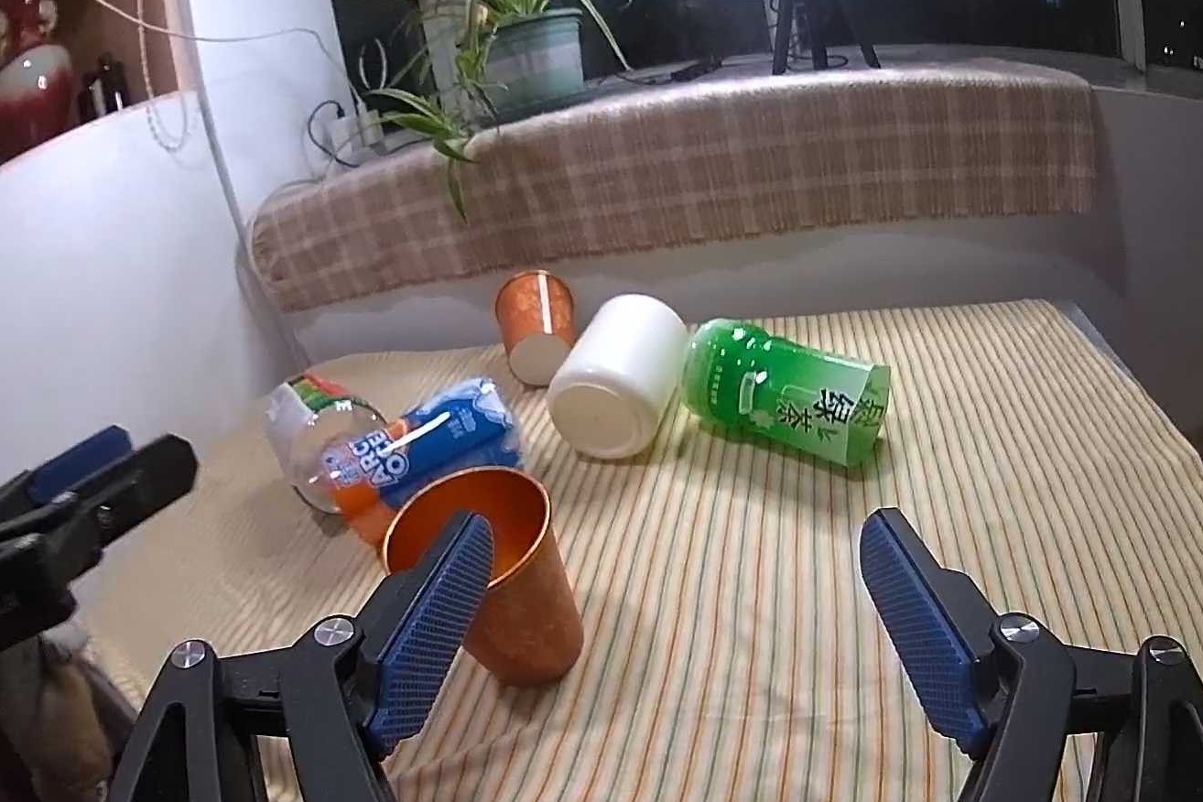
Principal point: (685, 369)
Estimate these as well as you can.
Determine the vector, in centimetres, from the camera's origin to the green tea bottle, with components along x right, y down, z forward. (6.9, 1.7, 29.4)
